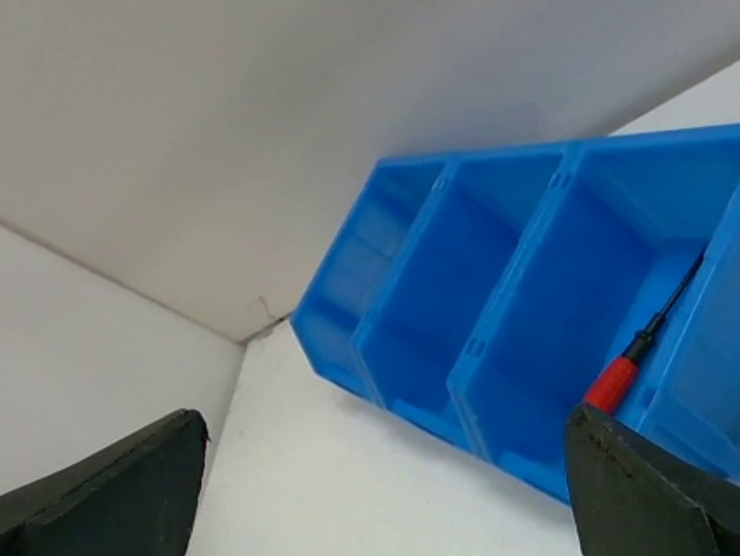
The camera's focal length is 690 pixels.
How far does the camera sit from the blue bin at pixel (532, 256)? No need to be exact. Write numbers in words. Forty-seven centimetres
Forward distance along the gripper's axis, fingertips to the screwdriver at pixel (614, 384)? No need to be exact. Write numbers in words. Twenty centimetres
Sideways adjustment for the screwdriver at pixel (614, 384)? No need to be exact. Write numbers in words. Right by fifteen centimetres
